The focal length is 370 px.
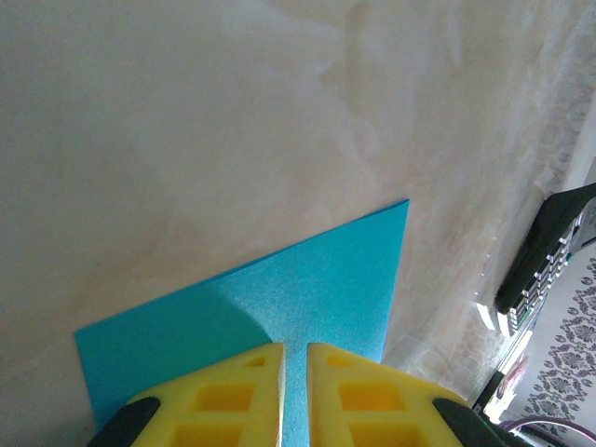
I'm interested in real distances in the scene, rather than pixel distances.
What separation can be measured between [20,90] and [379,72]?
7.0 cm

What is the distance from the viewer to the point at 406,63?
92 millimetres

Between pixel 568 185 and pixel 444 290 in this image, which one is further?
pixel 568 185

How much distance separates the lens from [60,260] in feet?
0.160

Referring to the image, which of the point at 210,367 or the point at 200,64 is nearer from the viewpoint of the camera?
the point at 200,64

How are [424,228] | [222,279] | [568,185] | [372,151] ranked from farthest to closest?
[568,185] > [424,228] > [372,151] > [222,279]

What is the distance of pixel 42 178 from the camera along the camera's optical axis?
44mm

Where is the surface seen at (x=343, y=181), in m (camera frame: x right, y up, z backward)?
(0.012, 0.011, -0.089)

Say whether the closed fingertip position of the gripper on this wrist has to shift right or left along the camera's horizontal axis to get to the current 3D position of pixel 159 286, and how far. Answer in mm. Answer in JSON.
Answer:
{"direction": "left", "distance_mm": 23}

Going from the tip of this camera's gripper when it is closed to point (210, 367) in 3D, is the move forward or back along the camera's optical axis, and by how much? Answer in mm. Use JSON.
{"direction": "back", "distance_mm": 17}

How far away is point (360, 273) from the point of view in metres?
0.110

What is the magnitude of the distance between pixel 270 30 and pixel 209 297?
4.9cm

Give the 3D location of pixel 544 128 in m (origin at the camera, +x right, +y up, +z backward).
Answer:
(0.151, 0.059, -0.217)

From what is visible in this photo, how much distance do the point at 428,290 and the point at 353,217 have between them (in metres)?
0.085

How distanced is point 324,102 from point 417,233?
75mm

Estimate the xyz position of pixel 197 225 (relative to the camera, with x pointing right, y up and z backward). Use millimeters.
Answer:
(-16, 0, -63)

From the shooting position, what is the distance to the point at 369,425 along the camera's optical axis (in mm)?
58

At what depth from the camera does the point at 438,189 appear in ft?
0.435

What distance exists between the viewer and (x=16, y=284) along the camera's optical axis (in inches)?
1.81

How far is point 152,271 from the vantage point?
60mm

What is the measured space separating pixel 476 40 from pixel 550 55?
96 millimetres

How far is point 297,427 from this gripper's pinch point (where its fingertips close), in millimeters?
37

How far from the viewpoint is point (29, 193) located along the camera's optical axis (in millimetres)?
44

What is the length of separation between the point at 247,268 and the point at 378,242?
0.167 feet

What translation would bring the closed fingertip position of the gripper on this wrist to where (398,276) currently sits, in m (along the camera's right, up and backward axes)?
(0.038, 0.016, -0.039)

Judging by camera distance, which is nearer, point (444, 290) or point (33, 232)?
point (33, 232)

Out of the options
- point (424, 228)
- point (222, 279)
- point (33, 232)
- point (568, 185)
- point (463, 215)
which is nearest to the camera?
point (33, 232)
